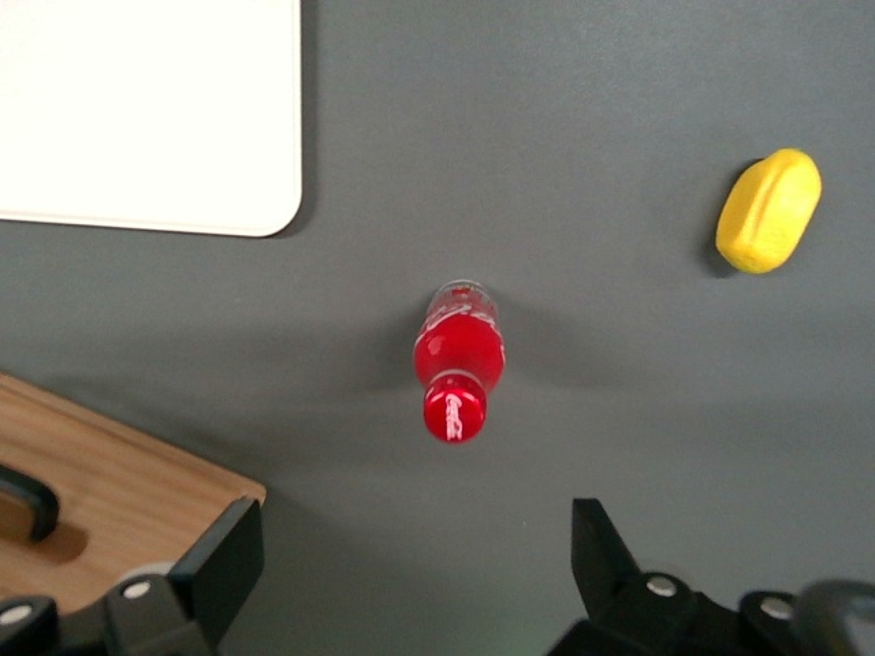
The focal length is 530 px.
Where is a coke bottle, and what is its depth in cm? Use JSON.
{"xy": [460, 347], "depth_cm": 27.0}
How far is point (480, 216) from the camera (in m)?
0.38
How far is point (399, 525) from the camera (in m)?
0.45
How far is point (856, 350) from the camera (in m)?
0.40
